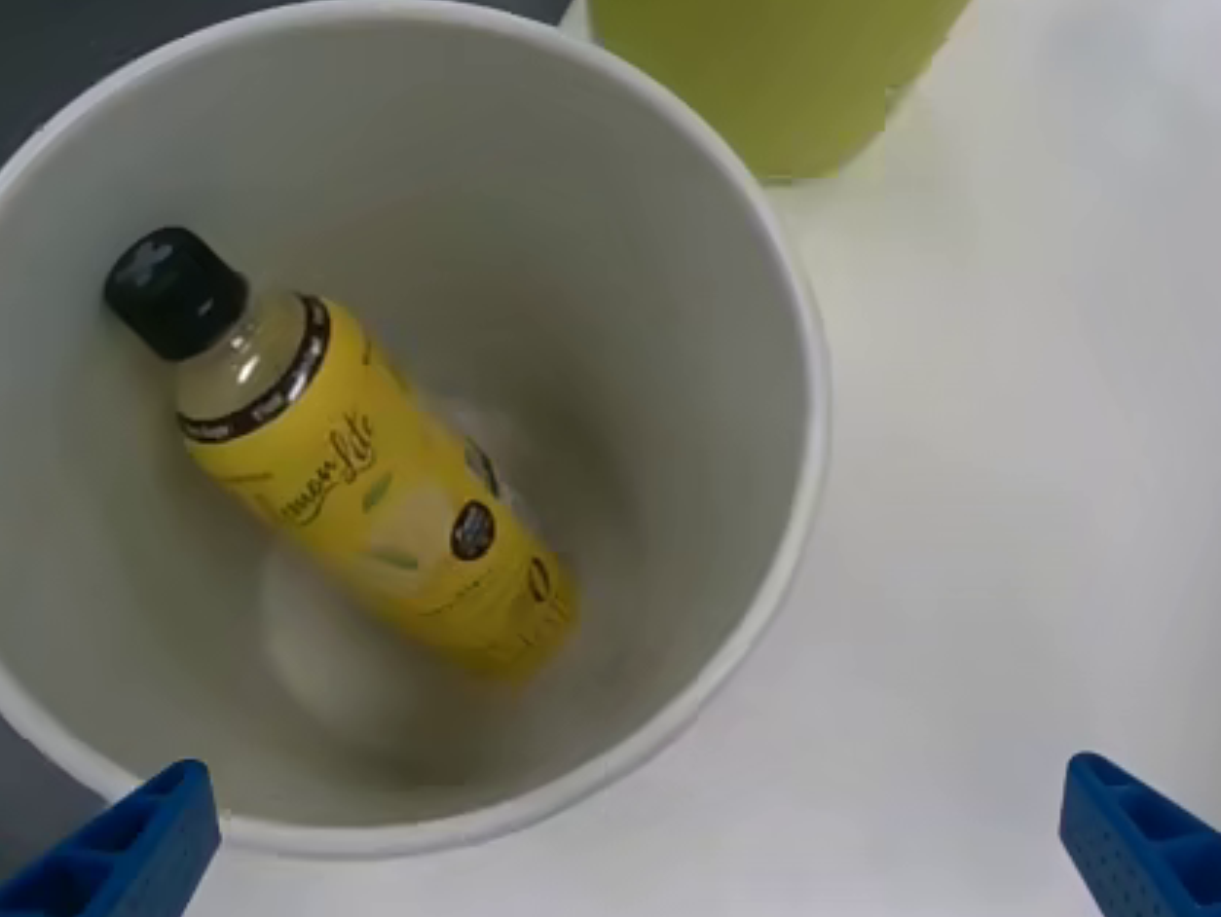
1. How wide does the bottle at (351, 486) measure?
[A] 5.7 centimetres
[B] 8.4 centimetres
A
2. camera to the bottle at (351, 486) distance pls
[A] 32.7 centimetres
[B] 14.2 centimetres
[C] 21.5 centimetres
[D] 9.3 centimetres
A
